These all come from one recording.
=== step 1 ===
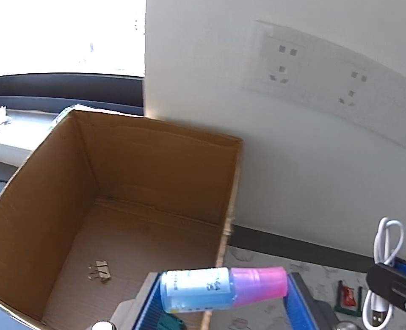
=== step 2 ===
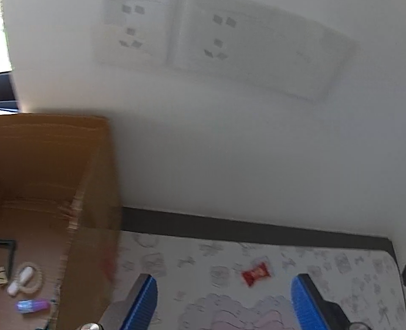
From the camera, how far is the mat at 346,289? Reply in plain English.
I'd say 423 millimetres.
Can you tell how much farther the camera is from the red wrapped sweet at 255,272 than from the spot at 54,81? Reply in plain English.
139 millimetres behind.
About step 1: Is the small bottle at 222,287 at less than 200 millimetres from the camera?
Yep
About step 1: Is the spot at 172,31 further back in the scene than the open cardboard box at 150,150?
Nope
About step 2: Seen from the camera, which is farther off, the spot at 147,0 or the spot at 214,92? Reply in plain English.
It would be the spot at 214,92.
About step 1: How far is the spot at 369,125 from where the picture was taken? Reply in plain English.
That's 273 millimetres.
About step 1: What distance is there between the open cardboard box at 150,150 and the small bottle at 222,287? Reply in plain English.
Straight line: 302 millimetres.
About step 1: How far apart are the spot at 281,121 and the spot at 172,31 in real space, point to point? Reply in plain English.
Around 171 millimetres, point to point.
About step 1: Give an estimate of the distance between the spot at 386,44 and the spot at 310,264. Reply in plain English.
About 398 millimetres, straight-line.
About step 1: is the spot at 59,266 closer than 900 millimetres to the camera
Yep
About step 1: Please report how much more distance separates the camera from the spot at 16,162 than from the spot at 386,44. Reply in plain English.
Close to 332 millimetres.
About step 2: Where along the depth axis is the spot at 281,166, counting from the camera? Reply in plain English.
It's about 345 millimetres away.
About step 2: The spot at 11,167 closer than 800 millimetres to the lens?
Yep
